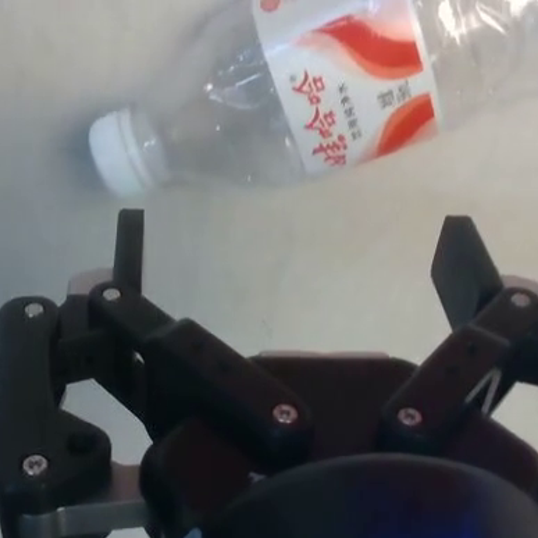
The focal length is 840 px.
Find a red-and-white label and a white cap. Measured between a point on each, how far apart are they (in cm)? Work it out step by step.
Red-and-white label: at (351, 70), depth ≈ 27.6 cm
White cap: at (116, 152), depth ≈ 31.1 cm
Offset across the image ≈ 8.2 cm
Depth offset = 31.1 - 27.6 = 3.5 cm
Total distance = sqrt(offset across the image^2 + depth offset^2) = sqrt(8.2^2 + 3.5^2) = 8.9 cm
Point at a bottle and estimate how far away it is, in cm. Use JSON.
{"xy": [292, 91], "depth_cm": 28.1}
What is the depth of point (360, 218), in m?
0.379
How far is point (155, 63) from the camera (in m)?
0.333
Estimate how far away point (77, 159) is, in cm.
35.8
